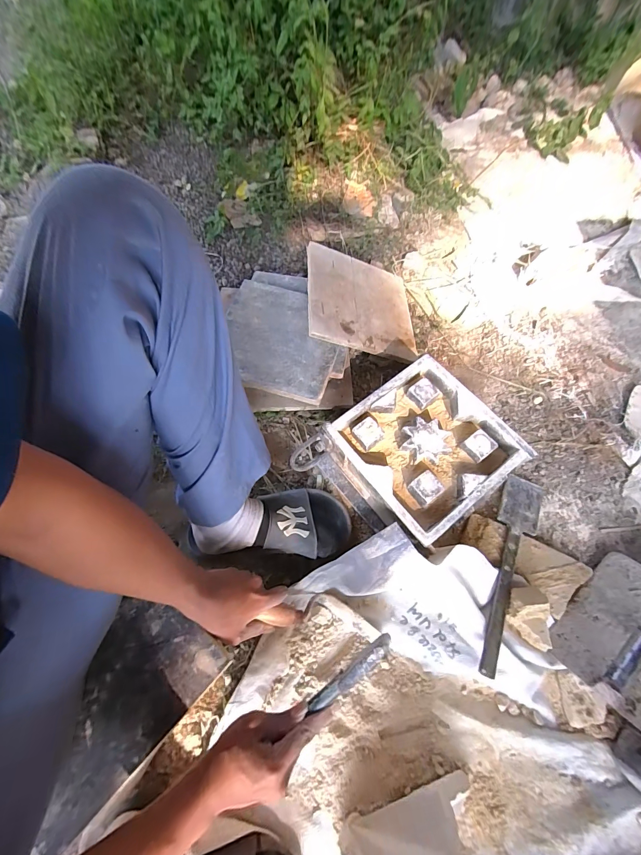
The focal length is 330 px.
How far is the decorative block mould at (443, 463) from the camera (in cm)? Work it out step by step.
Edges: (366, 502), (484, 403)
Actual size ~ 24.5 cm
Size in pixels = sqrt((484 - 366)**2 + (502 - 403)**2) = 154 px
Depth = focal length * actual size / size in pixels = 330 * 24.5 / 154 = 52.5 cm
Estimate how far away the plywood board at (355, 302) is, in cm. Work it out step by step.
Edges: (309, 242), (413, 361)
Actual size ~ 34.0 cm
Size in pixels = sqrt((413 - 309)**2 + (361 - 242)**2) = 158 px
Depth = focal length * actual size / size in pixels = 330 * 34.0 / 158 = 71.0 cm
